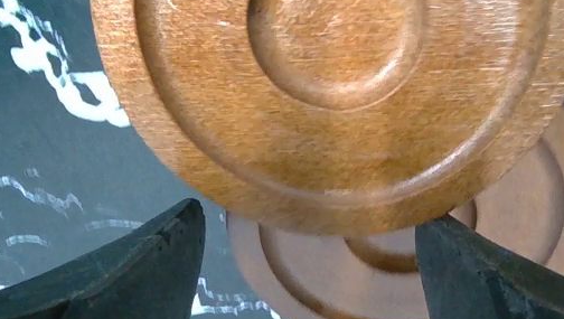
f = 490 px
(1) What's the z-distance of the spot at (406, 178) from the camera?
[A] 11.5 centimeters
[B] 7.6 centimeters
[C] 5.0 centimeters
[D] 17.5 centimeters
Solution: A
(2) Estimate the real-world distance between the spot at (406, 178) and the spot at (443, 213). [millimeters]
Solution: 13 millimeters
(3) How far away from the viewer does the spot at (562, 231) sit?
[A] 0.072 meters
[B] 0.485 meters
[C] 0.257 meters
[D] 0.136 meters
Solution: D
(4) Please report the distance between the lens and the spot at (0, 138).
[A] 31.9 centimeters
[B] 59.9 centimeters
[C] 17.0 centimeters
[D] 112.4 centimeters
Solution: C
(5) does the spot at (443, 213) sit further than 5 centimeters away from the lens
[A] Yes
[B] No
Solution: A
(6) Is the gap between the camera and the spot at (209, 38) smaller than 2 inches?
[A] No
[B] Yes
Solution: A
